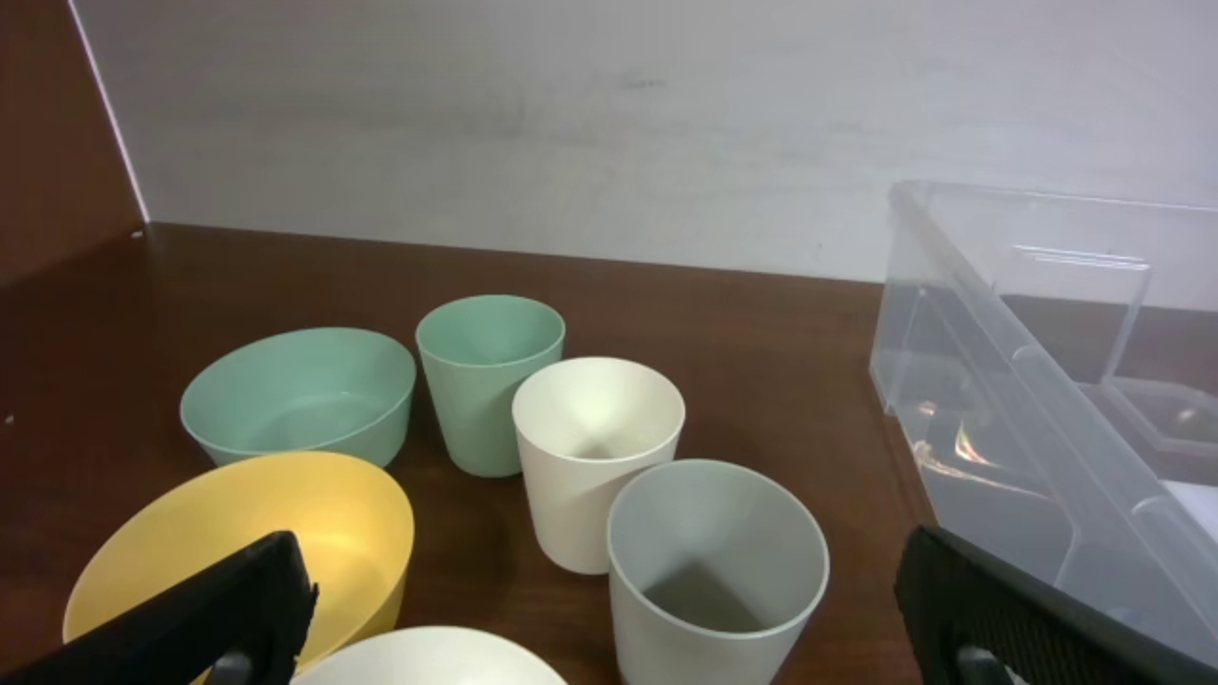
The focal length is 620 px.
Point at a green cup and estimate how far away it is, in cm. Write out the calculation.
Position in the image: (488, 339)
Opposite edges: (449, 455), (505, 296)
Size in the image = √((505 − 449)² + (455 − 296)²) = 169 px
Actual size ≈ 9.7 cm
Depth = focal length × actual size ÷ size in the image = 620 × 9.7 ÷ 169 = 35.6 cm
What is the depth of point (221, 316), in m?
0.498
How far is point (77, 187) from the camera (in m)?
0.585
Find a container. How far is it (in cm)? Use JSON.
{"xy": [1034, 438], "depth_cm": 21.2}
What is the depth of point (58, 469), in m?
0.344
